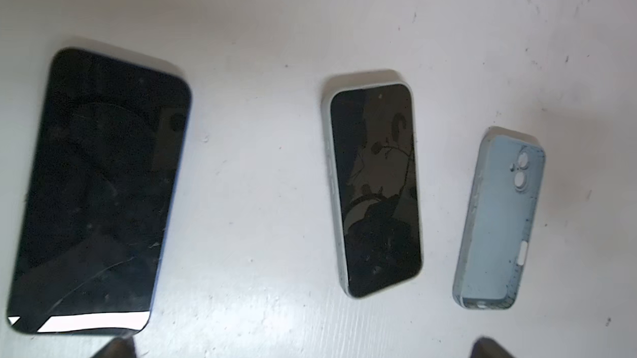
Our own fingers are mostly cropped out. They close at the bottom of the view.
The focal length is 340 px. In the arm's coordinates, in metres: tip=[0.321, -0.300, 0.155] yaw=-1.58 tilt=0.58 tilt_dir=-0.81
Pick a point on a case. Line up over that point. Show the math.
Case: at (498, 221)
Where the gripper would land: (212, 233)
Gap right in the image ≈ 0.259 m
Gap up in the image ≈ -0.016 m, after correcting for the viewing angle (in raw pixels, the point is above the landing spot)
Image right, in the arm's axes = (cos(yaw), sin(yaw)) = (cos(-1.58), sin(-1.58)) = (-0.009, -1.000)
Image up, in the arm's axes = (-sin(yaw), cos(yaw)) = (1.000, -0.009)
Move = gap right × image right + gap up × image up = 0.259 × (-0.009, -1.000) + (-0.016) × (1.000, -0.009) = (-0.018, -0.259) m
Target = tip + move = (0.321, -0.300) + (-0.018, -0.259) = (0.303, -0.559) m
Distance to move = √((-0.018)² + (-0.259)²) = 0.260 m
Lined up already (within 0.02 m)? 0.260 ≥ 0.02, so no
